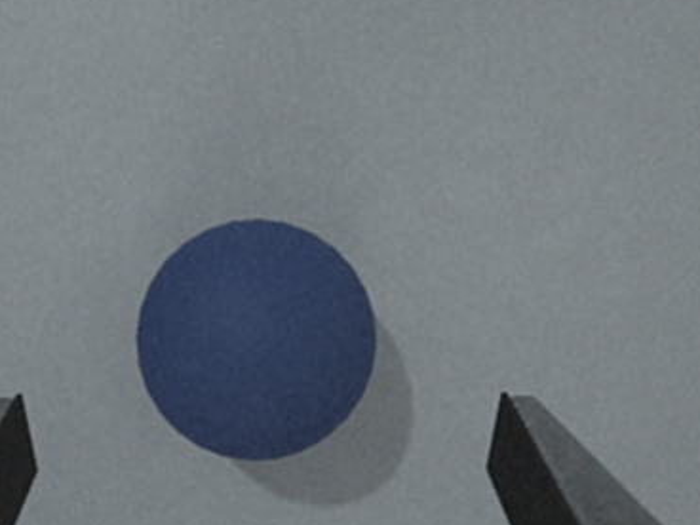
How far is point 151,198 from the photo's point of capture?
212 mm

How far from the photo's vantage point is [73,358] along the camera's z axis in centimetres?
21.0

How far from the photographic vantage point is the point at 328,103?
0.712 feet

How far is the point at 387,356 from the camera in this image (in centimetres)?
21.9

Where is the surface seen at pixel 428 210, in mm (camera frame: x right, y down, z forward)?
(25, -17, 220)

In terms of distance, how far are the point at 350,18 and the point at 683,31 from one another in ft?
0.353

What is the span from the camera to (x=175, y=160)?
21.3cm

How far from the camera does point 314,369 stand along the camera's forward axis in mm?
154

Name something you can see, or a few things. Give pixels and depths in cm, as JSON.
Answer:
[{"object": "ball", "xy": [255, 339], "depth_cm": 14.9}]

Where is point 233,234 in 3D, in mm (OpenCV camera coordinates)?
(-30, -7, 165)

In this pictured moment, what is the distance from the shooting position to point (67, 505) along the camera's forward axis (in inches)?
8.28

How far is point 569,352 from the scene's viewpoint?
22.5 cm
